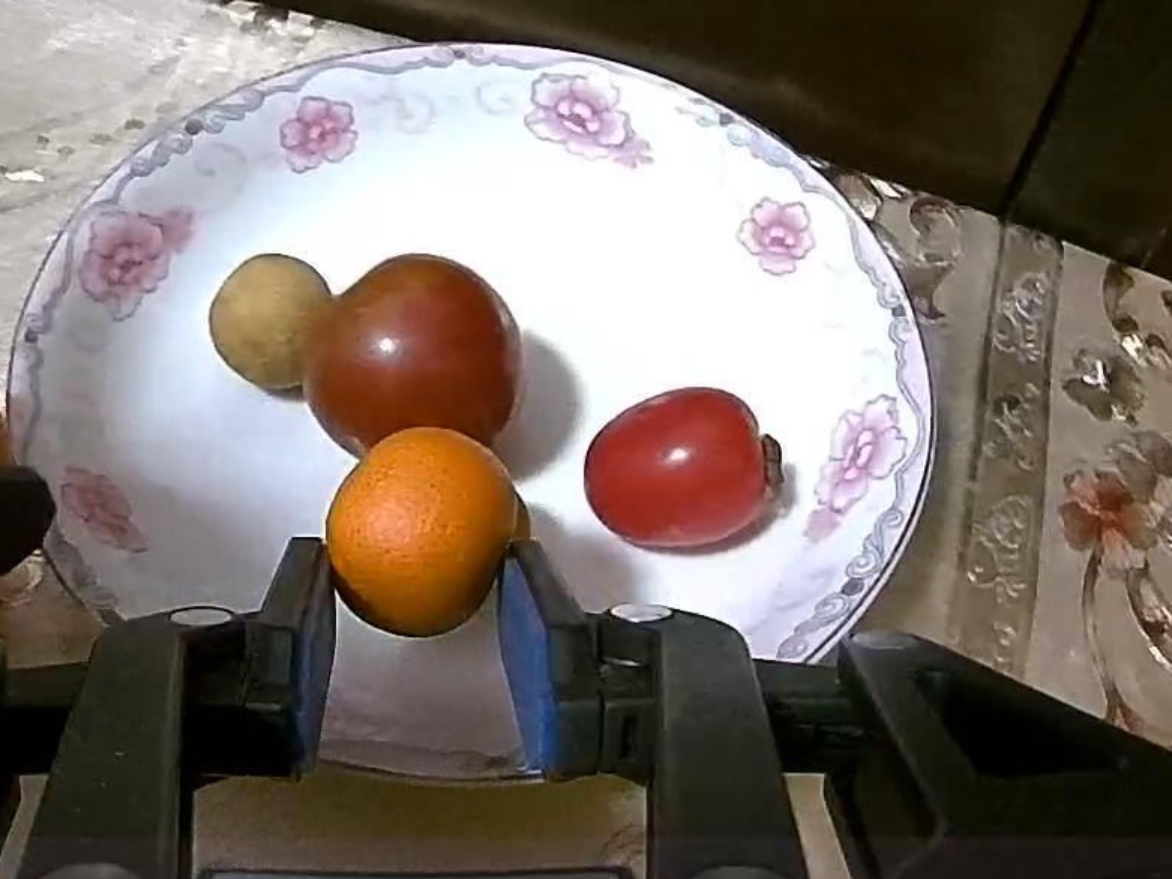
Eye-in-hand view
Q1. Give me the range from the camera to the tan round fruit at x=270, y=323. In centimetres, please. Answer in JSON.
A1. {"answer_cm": 22.6}

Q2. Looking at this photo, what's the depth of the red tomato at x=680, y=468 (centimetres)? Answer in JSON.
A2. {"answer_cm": 19.6}

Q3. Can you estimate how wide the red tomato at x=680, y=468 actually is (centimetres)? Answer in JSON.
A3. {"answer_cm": 3.6}

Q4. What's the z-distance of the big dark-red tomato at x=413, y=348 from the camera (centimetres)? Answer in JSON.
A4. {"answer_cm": 20.2}

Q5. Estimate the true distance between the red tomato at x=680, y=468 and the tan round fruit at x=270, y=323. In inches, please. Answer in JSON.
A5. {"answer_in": 3.4}

